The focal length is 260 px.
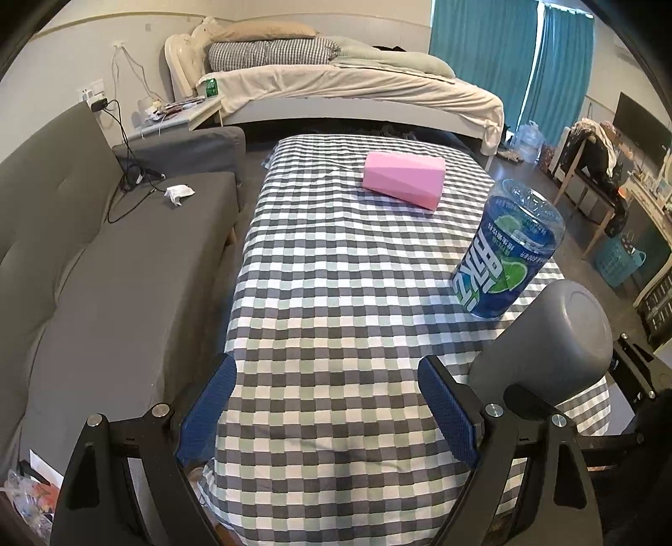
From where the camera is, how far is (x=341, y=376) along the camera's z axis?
17.2 cm

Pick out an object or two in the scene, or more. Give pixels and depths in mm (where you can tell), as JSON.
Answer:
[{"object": "grey sofa", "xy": [105, 261], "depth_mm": 507}, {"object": "bed", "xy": [357, 87], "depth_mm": 1149}, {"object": "pink box", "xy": [402, 179], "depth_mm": 272}, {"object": "blue clear plastic cup", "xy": [510, 248]}]

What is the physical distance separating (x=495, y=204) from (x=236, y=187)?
2.800 feet

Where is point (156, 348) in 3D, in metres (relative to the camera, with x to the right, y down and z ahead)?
(-0.317, 0.112, 0.393)

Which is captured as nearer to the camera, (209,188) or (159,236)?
(159,236)

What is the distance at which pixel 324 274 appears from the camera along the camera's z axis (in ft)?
0.745

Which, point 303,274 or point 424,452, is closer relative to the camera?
point 424,452

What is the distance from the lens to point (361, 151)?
39.7 cm

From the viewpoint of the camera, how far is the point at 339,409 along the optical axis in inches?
6.21

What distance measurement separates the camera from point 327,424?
0.151 metres

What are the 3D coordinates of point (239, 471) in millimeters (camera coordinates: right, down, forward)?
(-56, 117, 127)

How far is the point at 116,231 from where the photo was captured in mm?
578

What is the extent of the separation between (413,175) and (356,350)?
0.208m

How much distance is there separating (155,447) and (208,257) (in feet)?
2.025

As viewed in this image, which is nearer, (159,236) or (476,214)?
(476,214)

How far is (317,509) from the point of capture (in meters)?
0.115

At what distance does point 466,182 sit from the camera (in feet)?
1.172

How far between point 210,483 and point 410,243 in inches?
10.87
